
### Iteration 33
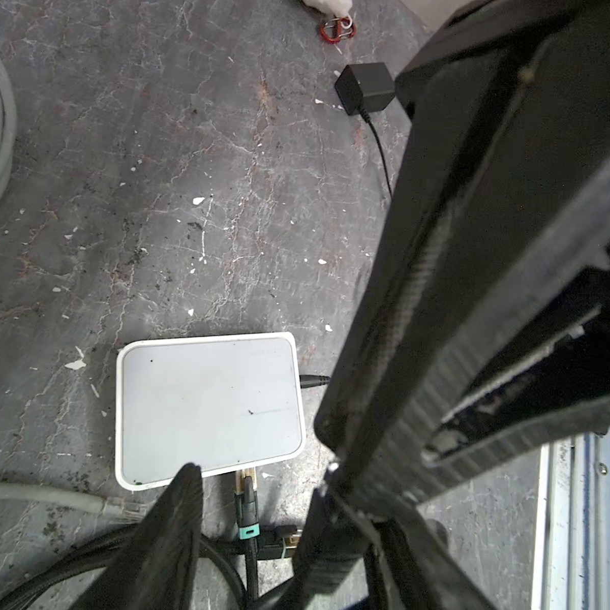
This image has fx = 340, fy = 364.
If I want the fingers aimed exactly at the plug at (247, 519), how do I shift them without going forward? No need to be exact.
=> 2 centimetres to the left; 10 centimetres down

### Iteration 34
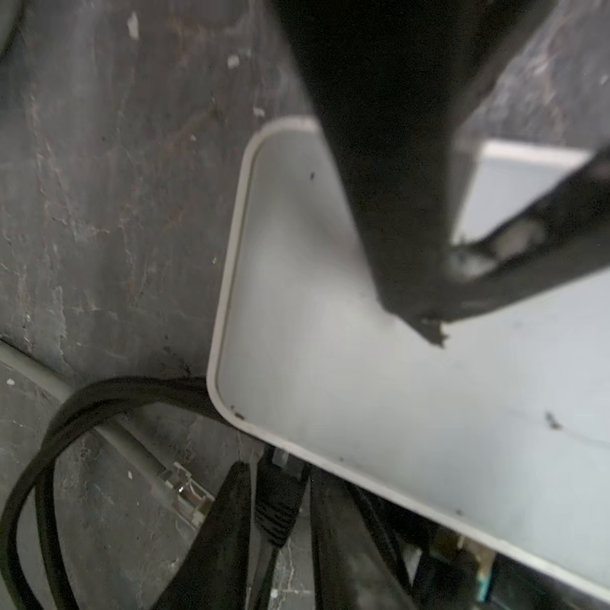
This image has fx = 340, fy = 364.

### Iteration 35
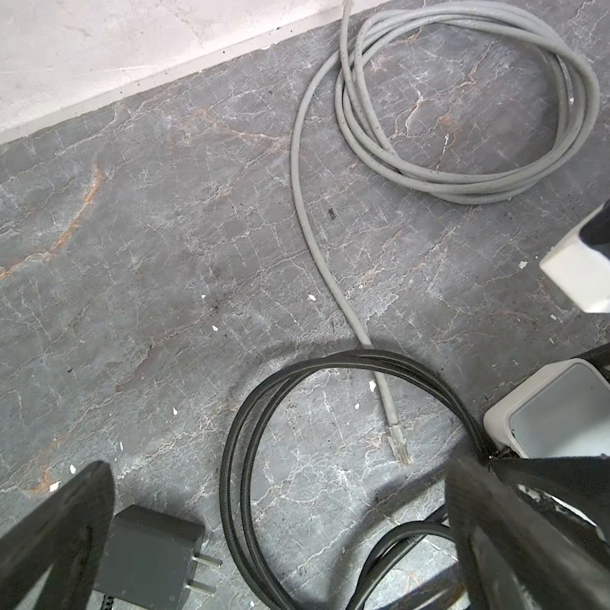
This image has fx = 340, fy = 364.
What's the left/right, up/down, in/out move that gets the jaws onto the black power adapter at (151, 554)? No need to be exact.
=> 7 centimetres to the left; 12 centimetres down; 5 centimetres forward
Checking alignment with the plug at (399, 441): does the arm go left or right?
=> right
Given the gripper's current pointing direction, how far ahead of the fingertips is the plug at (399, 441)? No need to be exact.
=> about 9 centimetres
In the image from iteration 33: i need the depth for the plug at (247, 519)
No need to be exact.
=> about 19 centimetres
